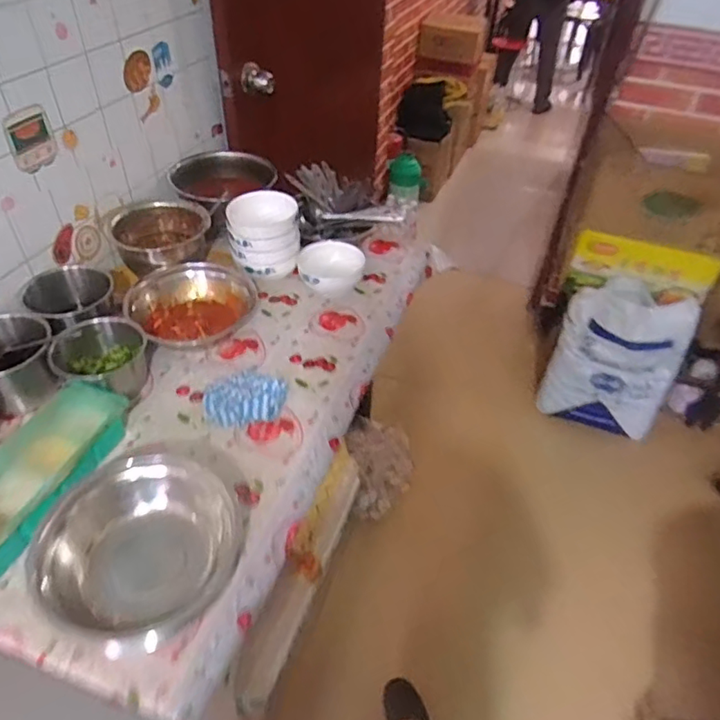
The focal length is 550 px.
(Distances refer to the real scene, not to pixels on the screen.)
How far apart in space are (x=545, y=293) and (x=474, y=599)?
121.8 centimetres

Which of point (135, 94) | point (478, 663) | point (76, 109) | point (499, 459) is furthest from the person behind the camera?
point (499, 459)

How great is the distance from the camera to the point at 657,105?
1.622m

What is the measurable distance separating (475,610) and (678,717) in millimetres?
527

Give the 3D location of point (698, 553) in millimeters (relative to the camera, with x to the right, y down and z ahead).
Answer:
(1017, 580, 1652)

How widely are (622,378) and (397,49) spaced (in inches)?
71.93

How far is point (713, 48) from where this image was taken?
1.505 m

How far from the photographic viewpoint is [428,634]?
150.9cm

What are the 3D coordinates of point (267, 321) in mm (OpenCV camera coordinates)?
(-189, -78, 1121)

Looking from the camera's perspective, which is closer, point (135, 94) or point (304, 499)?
point (304, 499)

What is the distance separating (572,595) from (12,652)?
148.3 centimetres

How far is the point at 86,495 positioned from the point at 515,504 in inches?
55.45

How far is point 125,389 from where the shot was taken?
0.938 m

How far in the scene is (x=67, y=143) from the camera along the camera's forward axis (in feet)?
3.276

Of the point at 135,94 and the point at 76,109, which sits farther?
the point at 135,94

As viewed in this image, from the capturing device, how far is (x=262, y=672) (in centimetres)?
109.3

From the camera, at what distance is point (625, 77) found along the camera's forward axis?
163.9 centimetres

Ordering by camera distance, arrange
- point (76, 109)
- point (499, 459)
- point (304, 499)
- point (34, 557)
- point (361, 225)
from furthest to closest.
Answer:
point (499, 459)
point (361, 225)
point (76, 109)
point (304, 499)
point (34, 557)

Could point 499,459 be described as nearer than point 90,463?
No

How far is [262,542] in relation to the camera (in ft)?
2.546

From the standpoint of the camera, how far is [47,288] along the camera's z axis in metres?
0.992

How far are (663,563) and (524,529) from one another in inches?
16.05

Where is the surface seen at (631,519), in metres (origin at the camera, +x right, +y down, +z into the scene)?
(0.859, 0.505, 1.744)
